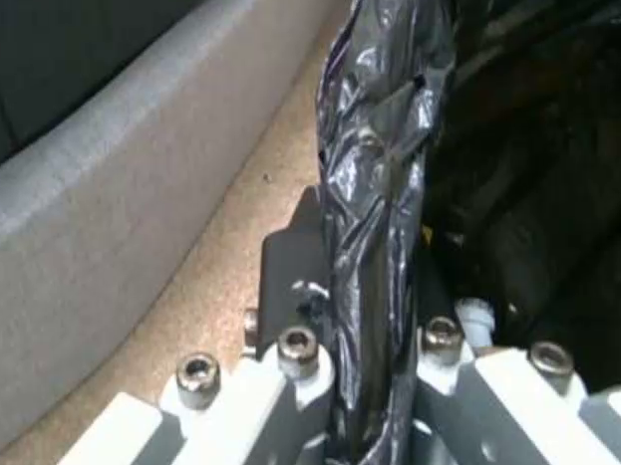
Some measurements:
[request] which is deeper the surface at [268, 172] or the surface at [167, 58]
Answer in a sentence.
[reply] The surface at [268, 172] lies farther out.
[request] which is deeper the surface at [40, 47] or the surface at [148, 0]
Answer in a sentence.
[reply] The surface at [148, 0] lies farther out.
[request] which is deeper the surface at [30, 5] or the surface at [155, 42]
Answer in a sentence.
[reply] The surface at [155, 42] lies farther out.
[request] Compute the depth of the surface at [185, 153] in camera coordinates. Answer in a sentence.
[reply] It's roughly 18.0in from the lens.
[request] Estimate how far the surface at [185, 153] lies from the surface at [155, 42] in the physical scene. Answer in a sentence.
[reply] My estimate is 3.2in.
